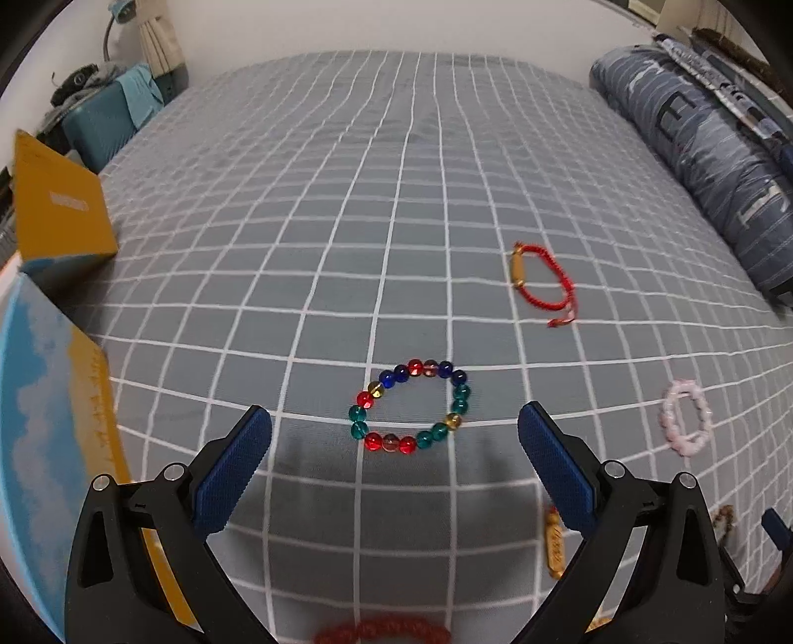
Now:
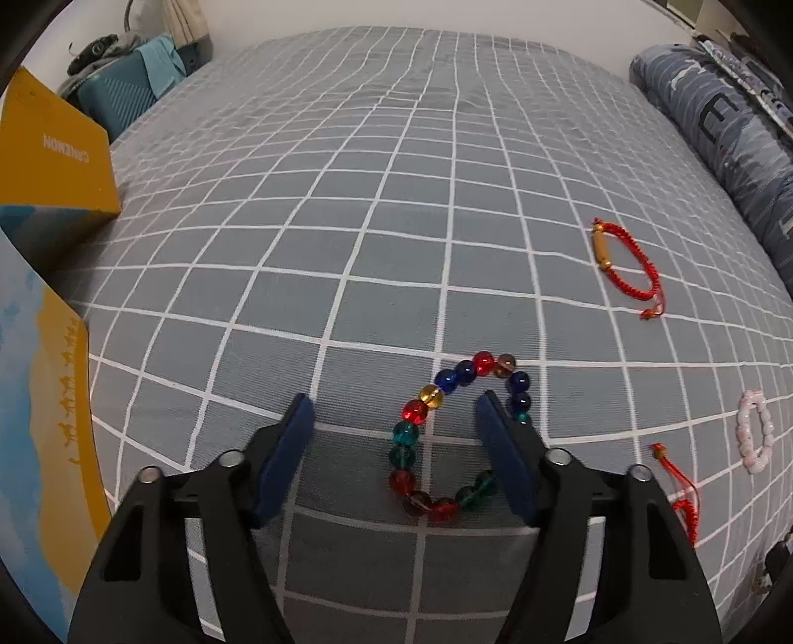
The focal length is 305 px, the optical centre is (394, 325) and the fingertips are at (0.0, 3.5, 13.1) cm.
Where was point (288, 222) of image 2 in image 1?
[262, 267]
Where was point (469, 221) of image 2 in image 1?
[402, 257]
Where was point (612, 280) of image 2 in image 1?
[523, 296]
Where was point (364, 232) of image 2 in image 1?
[318, 275]
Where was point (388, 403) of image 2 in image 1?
[335, 400]
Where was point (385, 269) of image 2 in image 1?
[334, 304]
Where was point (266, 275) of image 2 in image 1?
[248, 312]
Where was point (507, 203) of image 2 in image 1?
[437, 237]
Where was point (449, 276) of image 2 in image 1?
[380, 306]
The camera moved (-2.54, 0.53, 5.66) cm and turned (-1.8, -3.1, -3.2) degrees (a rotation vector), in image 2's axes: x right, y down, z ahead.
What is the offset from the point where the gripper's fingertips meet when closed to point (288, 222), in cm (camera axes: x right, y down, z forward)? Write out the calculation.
In image 1: (262, 267)
Lens distortion: too large to triangulate
Depth ≈ 17.8 cm
Right of the camera ≈ -6.8 cm
Down from the camera ≈ -6.6 cm
From the fingertips = (right, down, depth) - fingertips = (-6.8, -6.6, 17.8) - (0.0, 3.5, 13.1) = (-6.8, -10.1, 4.7) cm
Between the fingers? no
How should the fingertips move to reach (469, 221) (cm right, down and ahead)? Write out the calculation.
In image 1: (402, 257)
Lens distortion: too large to triangulate
Depth ≈ 18.0 cm
Right of the camera ≈ 4.7 cm
Down from the camera ≈ -6.6 cm
From the fingertips = (right, down, depth) - fingertips = (4.7, -6.6, 18.0) - (0.0, 3.5, 13.1) = (4.7, -10.1, 4.9) cm
Between the fingers? no
